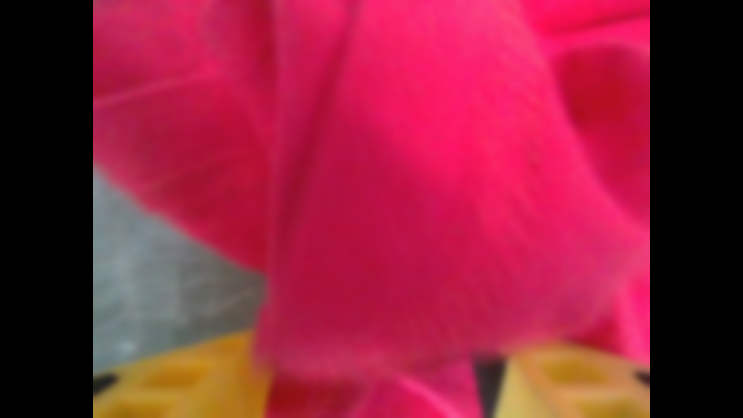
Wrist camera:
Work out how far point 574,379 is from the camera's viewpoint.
roughly 7.1 centimetres
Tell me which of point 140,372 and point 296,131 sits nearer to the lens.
point 140,372
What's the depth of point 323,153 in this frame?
roughly 9.3 centimetres
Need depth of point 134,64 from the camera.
roughly 9.0 centimetres
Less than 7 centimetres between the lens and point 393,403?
no
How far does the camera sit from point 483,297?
roughly 8.8 centimetres
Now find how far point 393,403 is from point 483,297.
roughly 4.4 centimetres
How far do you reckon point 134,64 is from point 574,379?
roughly 13.0 centimetres
